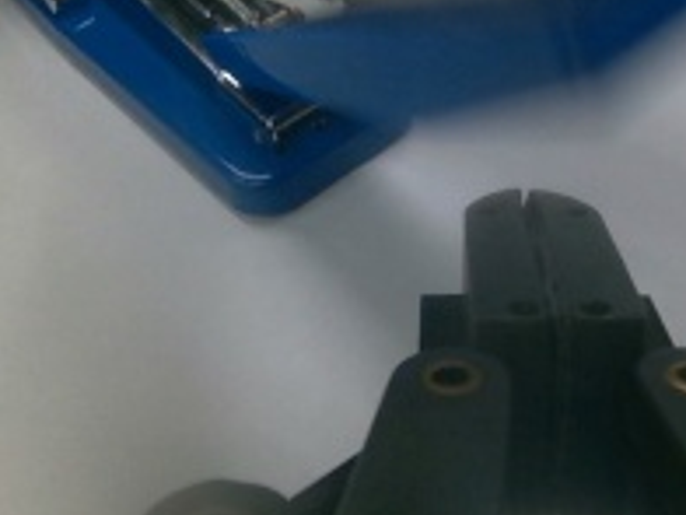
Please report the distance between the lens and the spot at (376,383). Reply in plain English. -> The depth of the spot at (376,383) is 14.8 cm.
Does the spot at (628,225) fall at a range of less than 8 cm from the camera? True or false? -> False.
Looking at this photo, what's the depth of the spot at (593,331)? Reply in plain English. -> The camera is separated from the spot at (593,331) by 7.4 cm.
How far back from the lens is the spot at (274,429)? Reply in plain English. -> The camera is separated from the spot at (274,429) by 14.6 cm.
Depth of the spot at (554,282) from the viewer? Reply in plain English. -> Judging by eye, the spot at (554,282) is 8.1 cm from the camera.
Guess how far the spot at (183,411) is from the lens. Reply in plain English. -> The spot at (183,411) lies at roughly 15.0 cm from the camera.
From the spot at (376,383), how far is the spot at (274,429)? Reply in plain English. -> The Euclidean distance from the spot at (376,383) to the spot at (274,429) measures 2.0 cm.
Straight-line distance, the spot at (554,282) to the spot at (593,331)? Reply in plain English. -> A string stretched from the spot at (554,282) to the spot at (593,331) would measure 0.9 cm.
